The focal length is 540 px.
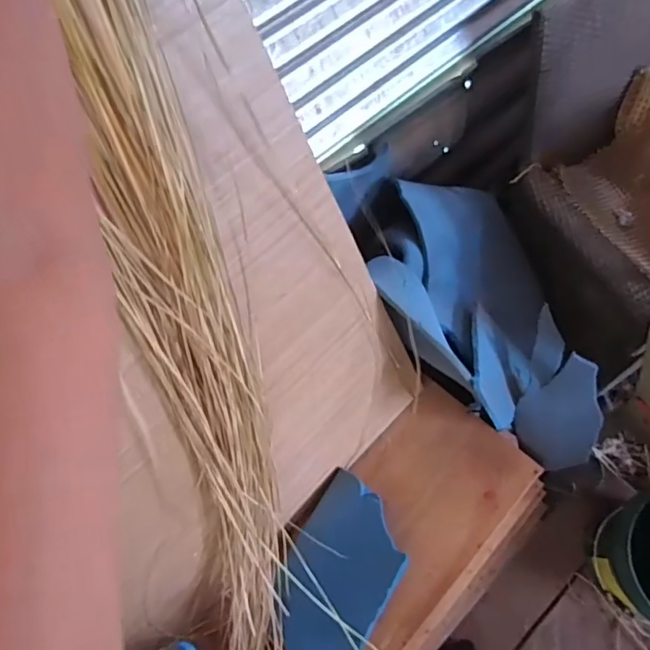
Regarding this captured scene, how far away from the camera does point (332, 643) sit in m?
0.96

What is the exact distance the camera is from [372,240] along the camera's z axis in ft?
3.84

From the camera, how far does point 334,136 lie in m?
0.96

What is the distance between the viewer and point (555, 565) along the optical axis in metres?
1.26

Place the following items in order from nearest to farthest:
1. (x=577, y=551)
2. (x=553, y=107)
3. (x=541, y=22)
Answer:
(x=541, y=22)
(x=553, y=107)
(x=577, y=551)

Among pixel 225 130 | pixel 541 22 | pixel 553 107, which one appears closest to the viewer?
pixel 225 130

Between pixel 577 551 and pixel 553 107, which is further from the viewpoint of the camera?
pixel 577 551

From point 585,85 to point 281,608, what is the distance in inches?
47.34

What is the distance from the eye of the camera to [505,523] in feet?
3.54

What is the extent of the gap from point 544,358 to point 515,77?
1.987 feet

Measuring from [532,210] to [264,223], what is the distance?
0.69m

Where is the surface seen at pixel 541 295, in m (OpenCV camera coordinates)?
(0.510, -0.068, 1.222)

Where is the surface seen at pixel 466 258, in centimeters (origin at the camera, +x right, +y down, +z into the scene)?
(31.2, -14.4, 115.1)

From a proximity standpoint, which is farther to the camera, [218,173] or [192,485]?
[192,485]

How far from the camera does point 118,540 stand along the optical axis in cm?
18.6

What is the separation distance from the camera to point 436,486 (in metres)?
1.09

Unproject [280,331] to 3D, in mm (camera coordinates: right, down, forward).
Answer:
(-66, 10, 821)

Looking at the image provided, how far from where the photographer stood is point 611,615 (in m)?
1.21

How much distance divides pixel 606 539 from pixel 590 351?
1.355 feet

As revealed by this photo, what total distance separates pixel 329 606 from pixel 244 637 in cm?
16.8

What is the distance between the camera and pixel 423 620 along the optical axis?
3.390 ft

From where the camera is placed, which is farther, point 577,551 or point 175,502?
point 577,551

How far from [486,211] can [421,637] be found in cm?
93.5
